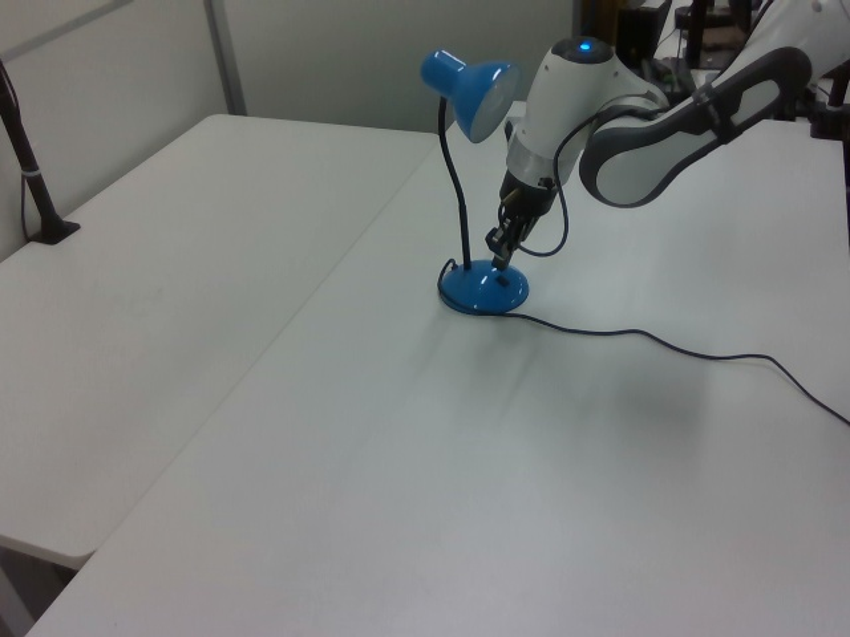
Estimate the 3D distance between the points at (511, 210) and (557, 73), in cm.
20.6
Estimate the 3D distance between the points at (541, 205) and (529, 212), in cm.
1.9
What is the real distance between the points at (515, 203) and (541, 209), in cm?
3.5
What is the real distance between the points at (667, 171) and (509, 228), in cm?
25.7
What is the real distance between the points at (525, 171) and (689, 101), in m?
0.23
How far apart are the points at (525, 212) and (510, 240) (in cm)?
7.1
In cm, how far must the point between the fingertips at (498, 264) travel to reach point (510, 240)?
6.8
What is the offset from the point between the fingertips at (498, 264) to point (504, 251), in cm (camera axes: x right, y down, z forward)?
0.1, -1.4, -7.3
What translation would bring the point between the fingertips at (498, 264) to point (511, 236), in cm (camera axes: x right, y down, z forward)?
1.2, -3.4, -7.2
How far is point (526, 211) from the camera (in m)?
1.08
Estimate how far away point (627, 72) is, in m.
0.96
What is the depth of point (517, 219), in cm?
109.9
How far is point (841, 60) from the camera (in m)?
0.84
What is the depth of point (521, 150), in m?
1.02
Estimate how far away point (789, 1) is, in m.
0.83
